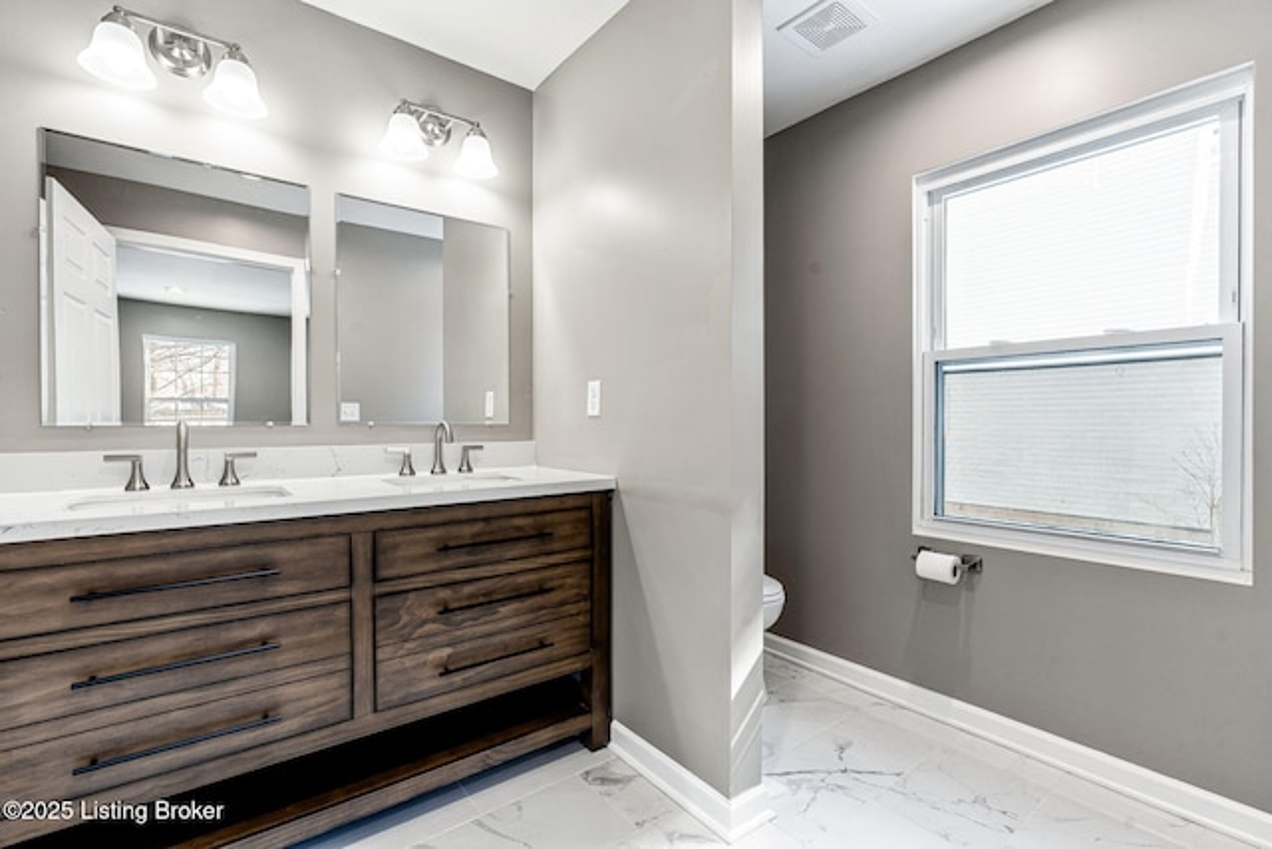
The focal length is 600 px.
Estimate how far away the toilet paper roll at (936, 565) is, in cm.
209.8
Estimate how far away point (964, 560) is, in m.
2.09
